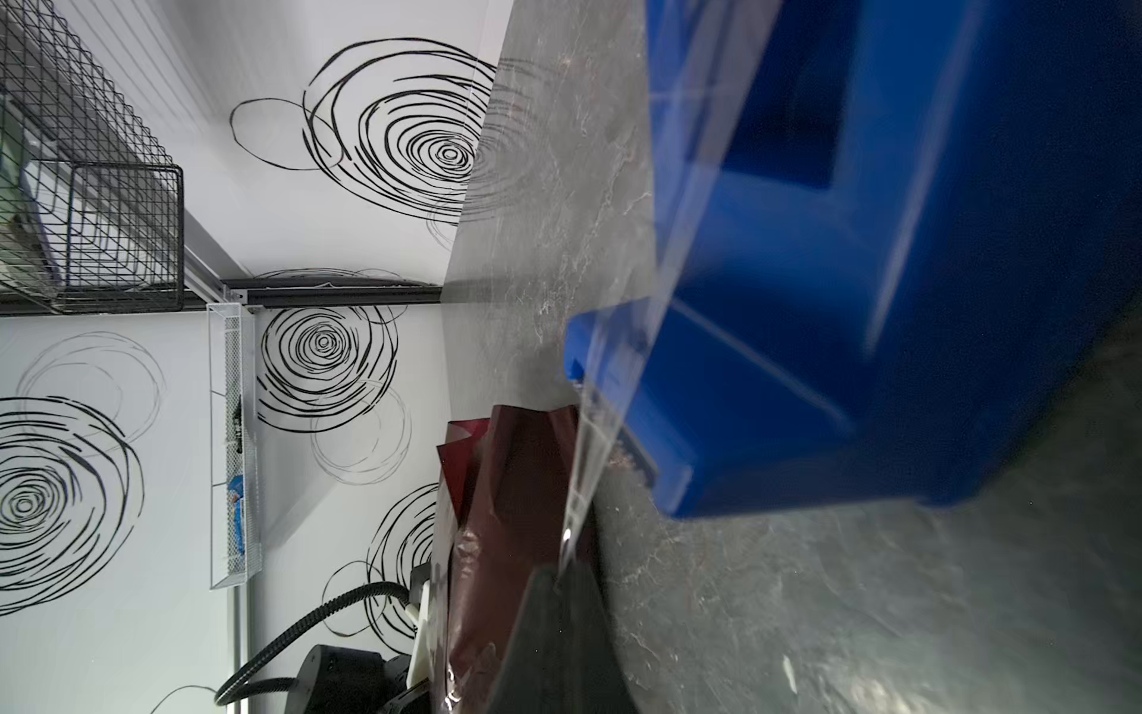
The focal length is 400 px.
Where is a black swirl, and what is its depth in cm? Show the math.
Position in the image: (327, 373)
Opposite edges: (326, 308), (328, 430)
Apparent span = sqrt((328 - 326)^2 + (430 - 308)^2) = 122 px
Physical span ≈ 24.4 cm
Depth = focal length * physical span / apparent span = 400 * 24.4 / 122 = 80.0 cm
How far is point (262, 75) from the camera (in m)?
0.403
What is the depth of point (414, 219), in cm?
67.9
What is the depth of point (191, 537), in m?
0.706
